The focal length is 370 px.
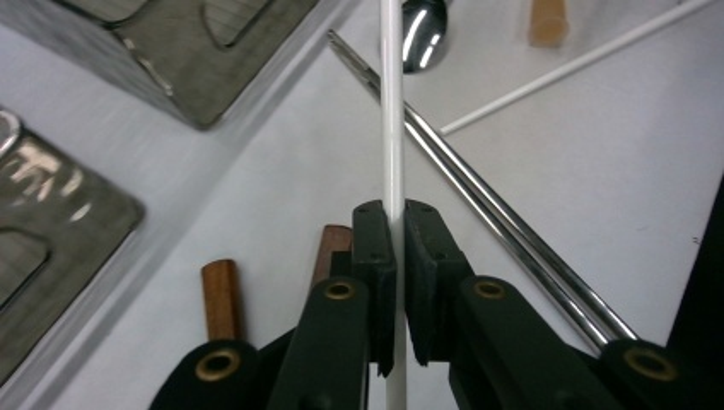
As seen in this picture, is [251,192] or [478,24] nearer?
[251,192]

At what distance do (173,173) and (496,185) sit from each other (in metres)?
0.174

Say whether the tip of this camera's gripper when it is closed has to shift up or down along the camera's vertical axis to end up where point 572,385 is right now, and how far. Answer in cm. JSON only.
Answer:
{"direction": "down", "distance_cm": 1.6}

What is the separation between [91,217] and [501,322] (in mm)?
181

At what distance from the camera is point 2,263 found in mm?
142

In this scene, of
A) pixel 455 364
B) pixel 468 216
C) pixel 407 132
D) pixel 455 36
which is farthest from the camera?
pixel 455 36

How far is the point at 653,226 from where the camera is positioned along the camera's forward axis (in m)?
0.172

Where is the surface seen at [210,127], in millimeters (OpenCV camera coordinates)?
(-88, -45, 214)

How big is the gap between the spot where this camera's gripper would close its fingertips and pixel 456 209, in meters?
0.081

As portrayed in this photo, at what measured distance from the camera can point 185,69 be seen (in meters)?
0.178

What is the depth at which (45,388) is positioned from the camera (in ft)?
0.553

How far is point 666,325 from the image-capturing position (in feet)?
0.514

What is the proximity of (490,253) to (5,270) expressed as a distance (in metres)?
0.203

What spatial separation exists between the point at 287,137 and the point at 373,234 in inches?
5.35

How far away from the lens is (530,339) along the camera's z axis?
0.057 metres

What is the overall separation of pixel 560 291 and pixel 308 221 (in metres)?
0.123

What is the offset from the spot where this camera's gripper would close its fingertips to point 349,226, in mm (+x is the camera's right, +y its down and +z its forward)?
(-16, 3, 72)

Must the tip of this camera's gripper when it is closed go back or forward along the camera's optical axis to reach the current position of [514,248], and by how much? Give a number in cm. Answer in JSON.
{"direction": "forward", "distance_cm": 6.0}

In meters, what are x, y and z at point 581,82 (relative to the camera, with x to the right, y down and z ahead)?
(0.123, -0.069, 0.205)

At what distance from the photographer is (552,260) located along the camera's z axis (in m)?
0.170

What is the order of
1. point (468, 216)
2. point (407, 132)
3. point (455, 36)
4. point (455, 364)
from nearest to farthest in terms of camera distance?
point (455, 364) → point (468, 216) → point (407, 132) → point (455, 36)

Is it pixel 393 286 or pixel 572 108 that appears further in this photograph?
pixel 572 108

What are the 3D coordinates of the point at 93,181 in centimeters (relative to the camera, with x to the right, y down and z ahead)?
(-11.8, -1.0, 16.1)

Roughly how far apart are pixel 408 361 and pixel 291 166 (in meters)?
0.114

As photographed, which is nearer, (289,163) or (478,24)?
(289,163)

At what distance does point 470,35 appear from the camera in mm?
225

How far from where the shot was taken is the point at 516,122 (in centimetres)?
20.0
